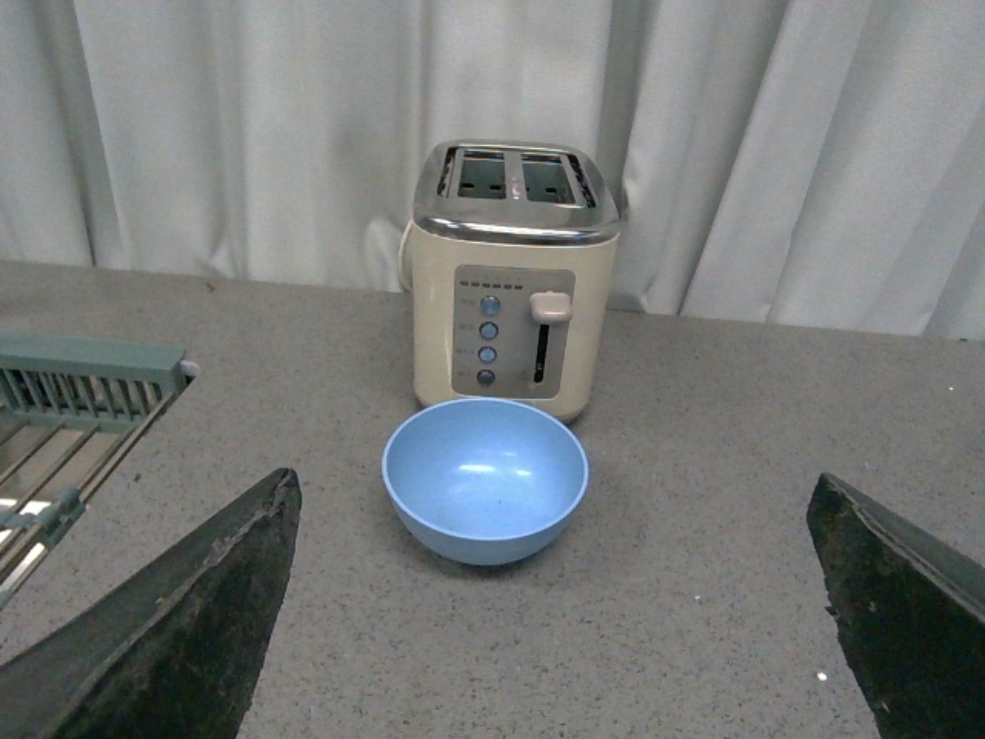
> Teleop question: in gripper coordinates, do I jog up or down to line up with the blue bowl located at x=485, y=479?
You'd move down.
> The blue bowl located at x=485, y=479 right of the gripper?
No
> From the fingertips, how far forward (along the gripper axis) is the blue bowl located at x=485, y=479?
28.3 centimetres or so.
